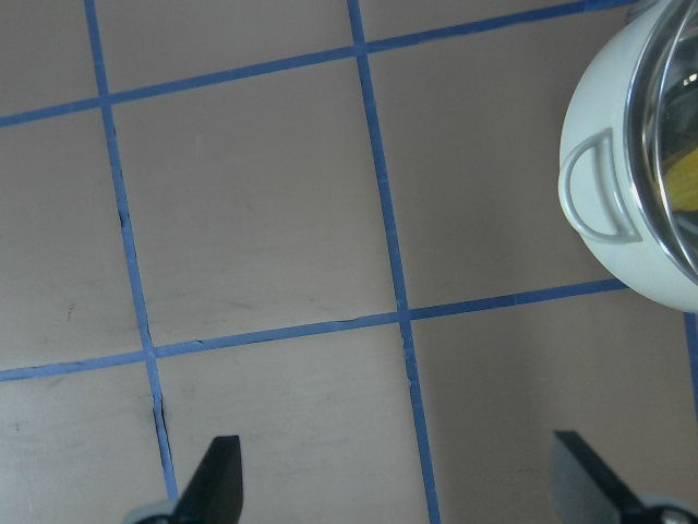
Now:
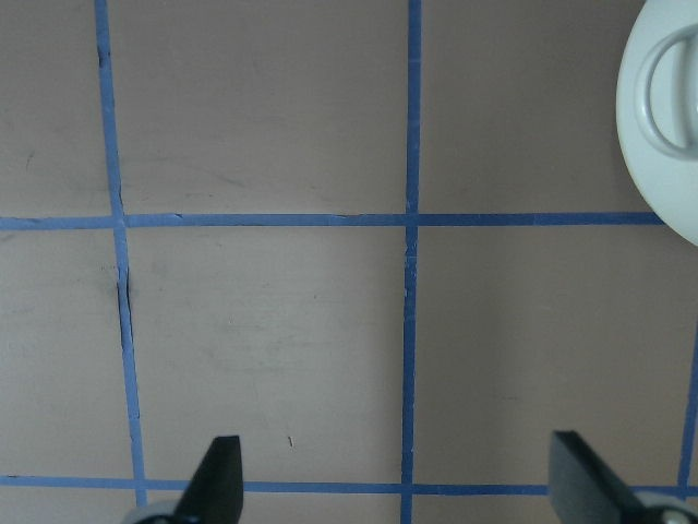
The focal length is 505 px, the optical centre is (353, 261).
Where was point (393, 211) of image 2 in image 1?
[385, 310]
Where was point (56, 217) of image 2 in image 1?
[96, 358]
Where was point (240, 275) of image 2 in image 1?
[259, 387]
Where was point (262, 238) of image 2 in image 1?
[274, 351]
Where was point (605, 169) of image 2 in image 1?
[570, 246]
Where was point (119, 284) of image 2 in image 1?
[155, 409]
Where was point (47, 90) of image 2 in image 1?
[80, 252]
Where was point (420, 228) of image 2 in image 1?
[412, 322]
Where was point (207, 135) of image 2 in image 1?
[216, 269]
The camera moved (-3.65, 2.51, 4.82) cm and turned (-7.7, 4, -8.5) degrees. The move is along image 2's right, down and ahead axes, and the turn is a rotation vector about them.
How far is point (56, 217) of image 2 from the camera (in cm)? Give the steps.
Match in image 1: (96, 358)
Lens distortion: small
Corrected for the turn = (96, 358) rotated by (7.7, -4, 8.5) degrees = (46, 249)
Shift in y = 249 − 217 = 32 px
Pixels from centre = 249 − 261 = -12 px
Depth = (focal length × move down − pixels from centre × move ahead) ÷ shift = (505 × 2.51 − (-12) × 4.82) ÷ 32 = (1267.55 − (-57.84)) ÷ 32 = 1325.39 ÷ 32 = 41.4 cm
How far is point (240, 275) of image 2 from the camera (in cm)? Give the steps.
Match in image 1: (259, 387)
Lens distortion: small
Corrected for the turn = (259, 387) rotated by (7.7, -4, 8.5) degrees = (212, 301)
Shift in x = 212 − 240 = -28 px
Pixels from centre = 212 − 353 = -141 px
Depth = (focal length × move right − pixels from centre × move ahead) ÷ shift = (505 × (-3.65) − (-141) × 4.82) ÷ (-28) = (-1843.25 − (-679.62)) ÷ (-28) = -1163.63 ÷ (-28) = 41.6 cm
